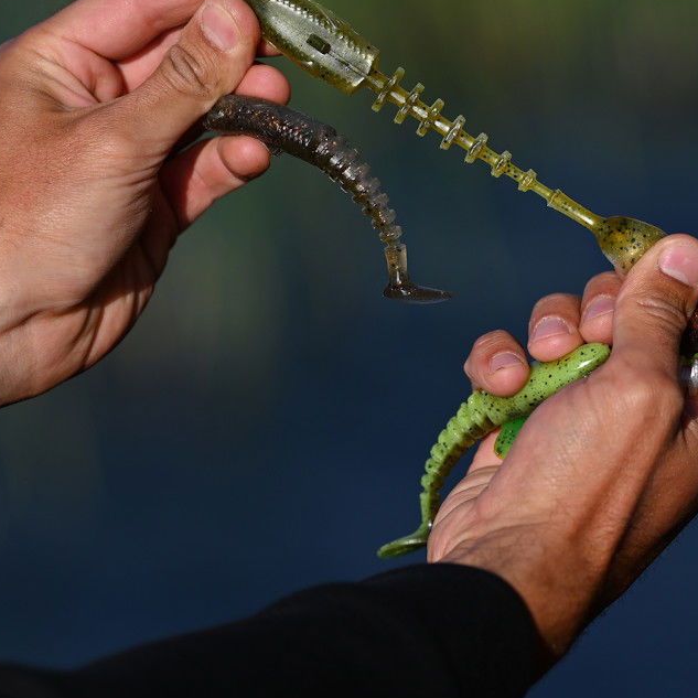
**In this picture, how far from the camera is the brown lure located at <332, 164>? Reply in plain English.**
The camera is separated from the brown lure located at <332, 164> by 490 mm.

